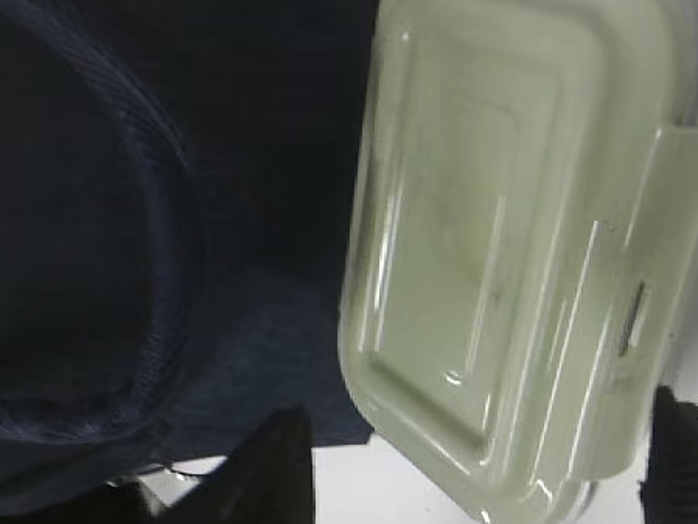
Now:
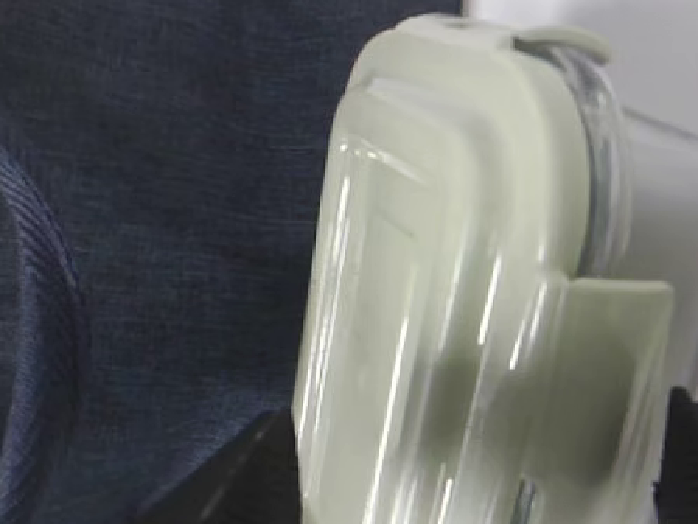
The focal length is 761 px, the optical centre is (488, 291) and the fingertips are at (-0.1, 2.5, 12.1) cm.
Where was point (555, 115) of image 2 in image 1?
[668, 5]
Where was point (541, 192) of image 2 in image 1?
[661, 63]
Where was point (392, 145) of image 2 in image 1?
[480, 34]
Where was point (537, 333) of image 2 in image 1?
[654, 169]
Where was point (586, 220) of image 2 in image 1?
[690, 83]
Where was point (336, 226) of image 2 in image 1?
[400, 111]
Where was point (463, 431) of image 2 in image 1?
[584, 255]
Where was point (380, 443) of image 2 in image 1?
[480, 286]
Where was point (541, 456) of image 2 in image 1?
[650, 262]
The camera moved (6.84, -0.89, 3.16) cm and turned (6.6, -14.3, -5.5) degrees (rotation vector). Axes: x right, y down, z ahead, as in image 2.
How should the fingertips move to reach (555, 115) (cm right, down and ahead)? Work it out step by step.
Same point in image 1: (668, 5)
Lens distortion: small
Corrected for the turn = (668, 5) rotated by (-6.6, 14.3, 5.5) degrees = (900, 107)
Parallax in x = 900 - 555 = 345 px
Pixels from centre = 900 - 488 = 412 px
Depth = (focal length * move right - pixels from centre * move ahead) / parallax = (761 * 6.84 - 412 * 3.16) / 345 = (5205.24 - 1301.92) / 345 = 3903.32 / 345 = 11.3 cm
Right of the camera = (x - centre x) * depth / focal length = (555 - 488) * 11.3 / 761 = 1.0 cm
Down from the camera = (y - centre y) * depth / focal length = (115 - 291) * 11.3 / 761 = -2.6 cm
From the fingertips = (right, down, depth) - fingertips = (1.0, -2.6, 11.3) - (-0.1, 2.5, 12.1) = (1.1, -5.1, -0.8) cm
Is that point where the fingertips would close? no
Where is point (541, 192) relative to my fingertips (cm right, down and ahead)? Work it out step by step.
Same point in image 1: (661, 63)
Lens distortion: small
Corrected for the turn = (661, 63) rotated by (-6.6, 14.3, 5.5) degrees = (889, 167)
Parallax in x = 889 - 541 = 348 px
Pixels from centre = 889 - 488 = 401 px
Depth = (focal length * move right - pixels from centre * move ahead) / parallax = (761 * 6.84 - 401 * 3.16) / 348 = (5205.24 - 1267.16) / 348 = 3938.08 / 348 = 11.3 cm
Right of the camera = (x - centre x) * depth / focal length = (541 - 488) * 11.3 / 761 = 0.8 cm
Down from the camera = (y - centre y) * depth / focal length = (192 - 291) * 11.3 / 761 = -1.5 cm
From the fingertips = (right, down, depth) - fingertips = (0.8, -1.5, 11.3) - (-0.1, 2.5, 12.1) = (0.9, -4.0, -0.8) cm
Is that point where the fingertips would close? no
